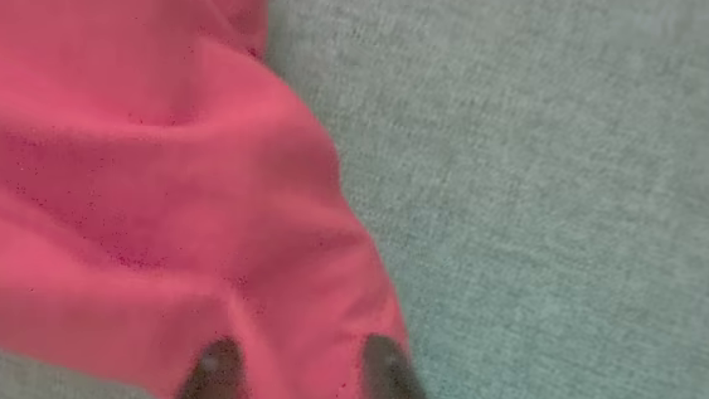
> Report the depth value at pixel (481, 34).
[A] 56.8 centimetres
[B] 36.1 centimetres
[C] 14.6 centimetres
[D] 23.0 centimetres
[C] 14.6 centimetres
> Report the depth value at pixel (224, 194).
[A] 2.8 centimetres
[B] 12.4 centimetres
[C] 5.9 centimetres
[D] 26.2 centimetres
[B] 12.4 centimetres
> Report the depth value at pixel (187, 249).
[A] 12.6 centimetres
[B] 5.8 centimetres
[A] 12.6 centimetres
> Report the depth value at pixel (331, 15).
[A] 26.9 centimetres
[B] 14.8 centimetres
[B] 14.8 centimetres
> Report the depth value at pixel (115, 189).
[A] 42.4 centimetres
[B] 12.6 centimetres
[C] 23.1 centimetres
[B] 12.6 centimetres
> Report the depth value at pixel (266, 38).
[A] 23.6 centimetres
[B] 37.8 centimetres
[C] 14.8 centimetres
[C] 14.8 centimetres
